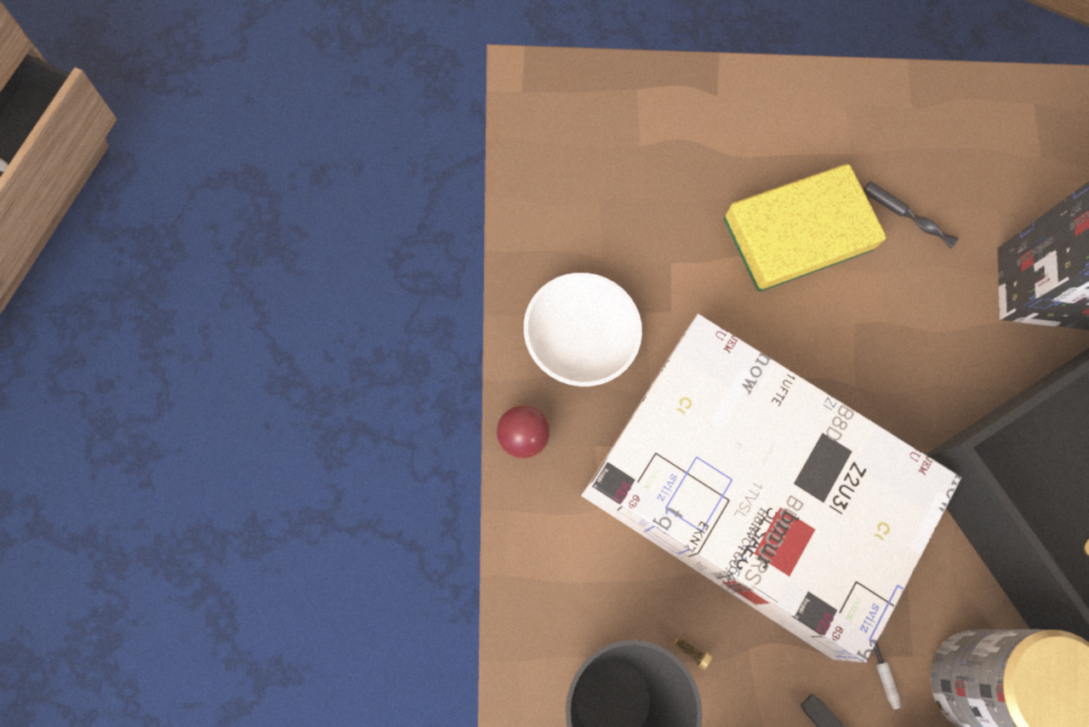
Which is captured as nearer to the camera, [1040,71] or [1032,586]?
[1032,586]

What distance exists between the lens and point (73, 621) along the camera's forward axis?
147.4 cm

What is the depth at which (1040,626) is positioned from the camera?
2.295 feet

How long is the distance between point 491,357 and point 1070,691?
449mm

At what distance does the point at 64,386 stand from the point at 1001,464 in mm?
1408

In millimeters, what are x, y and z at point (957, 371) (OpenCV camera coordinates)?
(330, 6, 766)

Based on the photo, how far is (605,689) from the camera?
2.231 ft

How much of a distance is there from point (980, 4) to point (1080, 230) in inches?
56.45

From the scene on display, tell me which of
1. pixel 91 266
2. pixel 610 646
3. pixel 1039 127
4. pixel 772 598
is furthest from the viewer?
pixel 91 266

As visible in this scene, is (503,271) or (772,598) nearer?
(772,598)

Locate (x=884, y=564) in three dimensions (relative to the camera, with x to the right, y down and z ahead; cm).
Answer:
(23.3, 13.8, 65.7)

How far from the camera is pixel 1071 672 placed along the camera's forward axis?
60.0 cm

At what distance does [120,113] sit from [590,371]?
1.326m

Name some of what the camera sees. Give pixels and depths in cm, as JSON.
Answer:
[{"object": "box", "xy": [774, 491], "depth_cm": 66.5}, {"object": "bolt", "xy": [693, 653], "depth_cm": 68.6}]

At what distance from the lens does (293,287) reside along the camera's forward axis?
1.640 metres

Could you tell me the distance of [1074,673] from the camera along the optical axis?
60.0 centimetres

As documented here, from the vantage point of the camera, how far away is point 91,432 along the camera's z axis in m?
1.552

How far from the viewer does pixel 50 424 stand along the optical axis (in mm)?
1551
